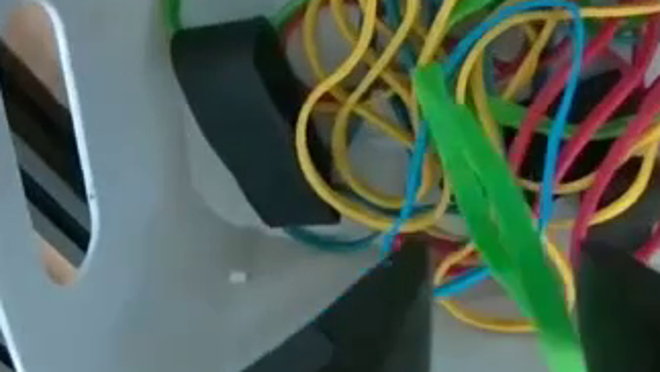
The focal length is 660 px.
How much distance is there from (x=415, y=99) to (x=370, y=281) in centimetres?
6.2

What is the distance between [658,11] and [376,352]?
0.362ft

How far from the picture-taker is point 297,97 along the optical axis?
16.1 cm

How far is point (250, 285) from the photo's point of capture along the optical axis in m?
0.191

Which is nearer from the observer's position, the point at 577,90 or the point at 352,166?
the point at 577,90

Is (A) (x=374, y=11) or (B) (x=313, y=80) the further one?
(B) (x=313, y=80)

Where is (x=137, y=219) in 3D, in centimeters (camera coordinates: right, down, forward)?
(-4.3, 0.8, 16.1)

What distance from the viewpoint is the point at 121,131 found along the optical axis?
14.9cm

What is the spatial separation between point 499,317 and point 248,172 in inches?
2.96

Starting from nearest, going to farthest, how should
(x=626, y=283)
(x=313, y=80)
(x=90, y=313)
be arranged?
(x=626, y=283), (x=90, y=313), (x=313, y=80)

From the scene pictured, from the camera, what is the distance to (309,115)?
0.161 m

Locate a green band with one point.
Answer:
(483, 187)

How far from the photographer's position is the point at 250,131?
0.157 metres

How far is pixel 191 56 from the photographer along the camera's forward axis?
15.0cm

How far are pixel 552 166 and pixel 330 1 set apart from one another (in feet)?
0.213

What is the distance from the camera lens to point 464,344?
0.541ft

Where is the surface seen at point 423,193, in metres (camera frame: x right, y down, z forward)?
(0.023, 0.002, 0.162)

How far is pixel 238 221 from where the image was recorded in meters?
0.202
